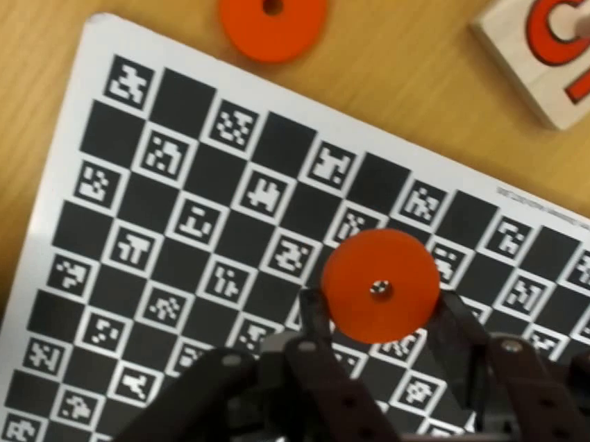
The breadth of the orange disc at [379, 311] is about 3.5 cm.
